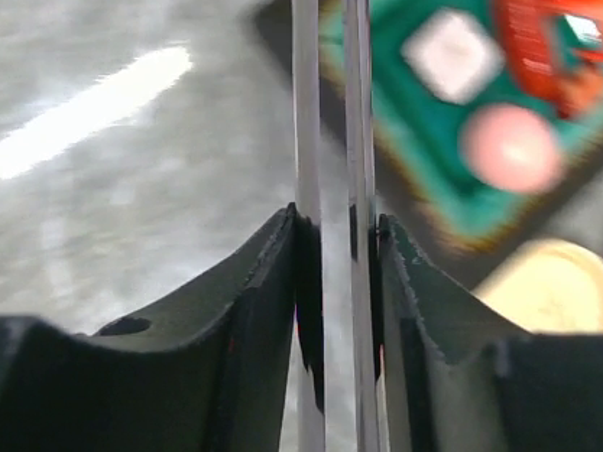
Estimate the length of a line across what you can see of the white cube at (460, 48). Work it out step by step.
True size ≈ 4.3 cm
Edges: (424, 83), (482, 29)
Size in the image = √((482 - 424)² + (83 - 29)²) = 79 px
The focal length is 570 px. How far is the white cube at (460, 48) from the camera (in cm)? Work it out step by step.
Distance from the camera = focal length · true size / size in the image = 570 · 4.3 / 79 = 31.0 cm
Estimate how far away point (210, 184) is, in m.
0.313
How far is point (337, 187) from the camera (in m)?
0.331
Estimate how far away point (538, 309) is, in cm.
37.3
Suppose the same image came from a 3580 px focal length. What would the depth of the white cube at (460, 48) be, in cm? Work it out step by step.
Distance from the camera = focal length · true size / size in the image = 3580 · 4.3 / 79 = 194.9 cm
